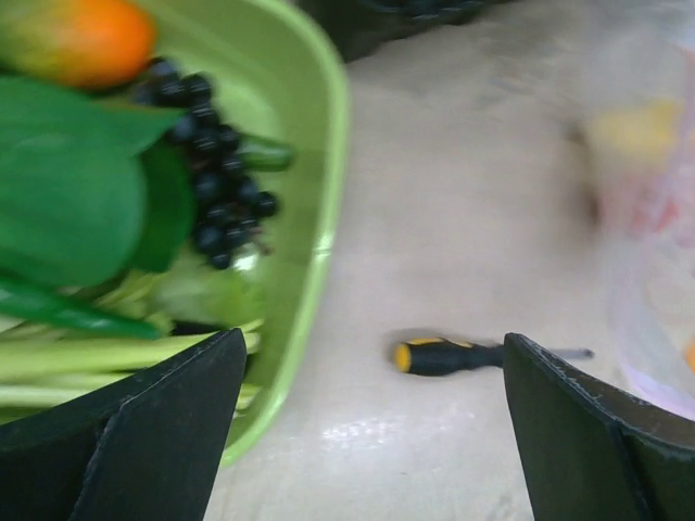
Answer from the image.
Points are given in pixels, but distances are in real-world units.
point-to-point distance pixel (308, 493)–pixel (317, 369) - 90 mm
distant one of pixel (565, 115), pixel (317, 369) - Pixel (565, 115)
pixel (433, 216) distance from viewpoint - 381 mm
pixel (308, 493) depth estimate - 346 mm
